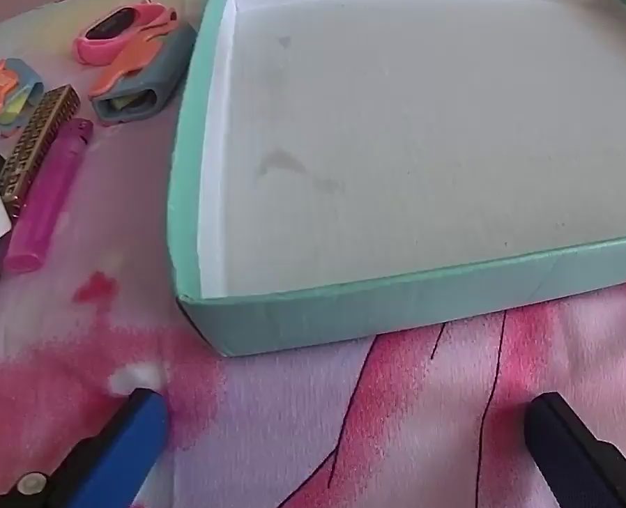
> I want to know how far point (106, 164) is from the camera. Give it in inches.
Roughly 6.5 inches
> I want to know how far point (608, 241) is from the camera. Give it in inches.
Roughly 3.4 inches
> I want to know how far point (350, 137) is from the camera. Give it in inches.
Roughly 6.1 inches
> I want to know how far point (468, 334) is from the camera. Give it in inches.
Roughly 4.4 inches
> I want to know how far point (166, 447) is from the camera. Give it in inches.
Roughly 3.9 inches
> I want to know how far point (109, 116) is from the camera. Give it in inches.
Roughly 7.1 inches
